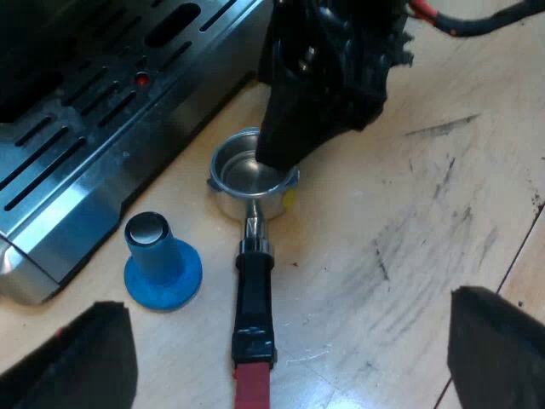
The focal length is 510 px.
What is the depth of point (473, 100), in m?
0.438
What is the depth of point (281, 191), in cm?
35.0
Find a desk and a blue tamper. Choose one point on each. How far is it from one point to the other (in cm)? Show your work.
Desk: at (410, 221), depth ≈ 37.9 cm
Blue tamper: at (162, 260), depth ≈ 30.4 cm
Offset in the image plane ≈ 16.6 cm
Depth offset = 37.9 − 30.4 = 7.5 cm
Total distance = √(offset in the image plane² + depth offset²) = √(16.6² + 7.5²) = 18.2 cm
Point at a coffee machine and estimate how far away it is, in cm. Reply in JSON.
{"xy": [85, 112], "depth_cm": 34.9}
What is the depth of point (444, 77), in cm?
45.0
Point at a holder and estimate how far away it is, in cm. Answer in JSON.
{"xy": [252, 243], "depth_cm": 34.0}
